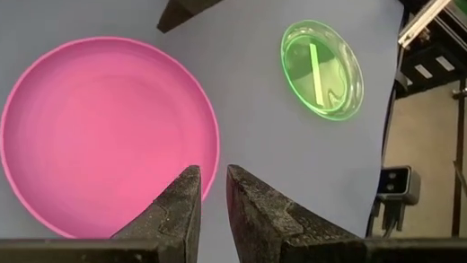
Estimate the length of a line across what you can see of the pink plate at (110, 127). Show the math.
Actual size ≈ 18.8 cm
Edges: (5, 173), (204, 93)
Size in pixels = √((204 − 5)² + (173 − 93)²) = 214 px
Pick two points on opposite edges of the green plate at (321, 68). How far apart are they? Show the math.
Actual size ≈ 15.7 cm
Edges: (292, 25), (352, 115)
Size in pixels = √((352 − 292)² + (115 − 25)²) = 108 px
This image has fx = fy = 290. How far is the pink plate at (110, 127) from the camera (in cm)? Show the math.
Distance from the camera = focal length × actual size / size in pixels = 290 × 18.8 / 214 = 25.5 cm
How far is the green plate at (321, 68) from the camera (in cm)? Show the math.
Distance from the camera = focal length × actual size / size in pixels = 290 × 15.7 / 108 = 42.2 cm
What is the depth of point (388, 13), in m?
0.551
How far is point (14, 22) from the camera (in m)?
0.271
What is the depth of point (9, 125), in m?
0.235
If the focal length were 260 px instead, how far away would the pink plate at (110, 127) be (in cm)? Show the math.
Distance from the camera = focal length × actual size / size in pixels = 260 × 18.8 / 214 = 22.8 cm
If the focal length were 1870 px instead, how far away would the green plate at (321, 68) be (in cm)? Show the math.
Distance from the camera = focal length × actual size / size in pixels = 1870 × 15.7 / 108 = 271.8 cm
